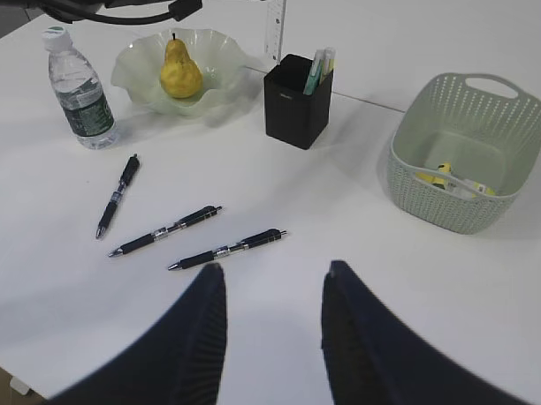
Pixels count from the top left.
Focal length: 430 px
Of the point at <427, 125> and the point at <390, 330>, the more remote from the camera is the point at <427, 125>.
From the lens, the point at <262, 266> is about 518 mm away.
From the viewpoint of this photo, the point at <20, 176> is 626 mm away.
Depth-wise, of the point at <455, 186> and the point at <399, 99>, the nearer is the point at <455, 186>.
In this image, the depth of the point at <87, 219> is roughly 572 mm.
